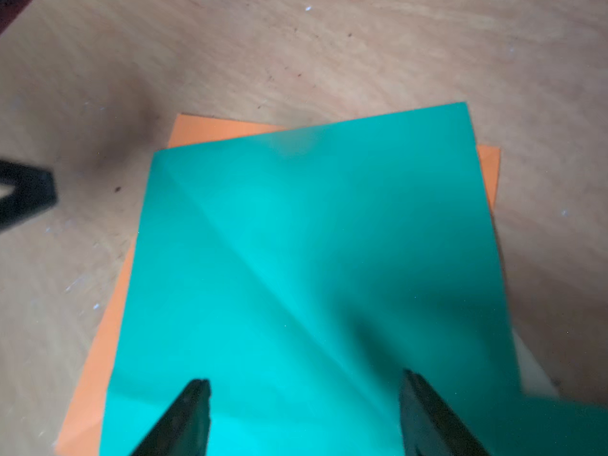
The answer for where the green paper at [318, 272] is vertically in the image relative to the orange paper at [193, 130] is down.
To place the orange paper at [193, 130] at the green paper at [318, 272], the robot would have to move it horizontally to the right in the image.
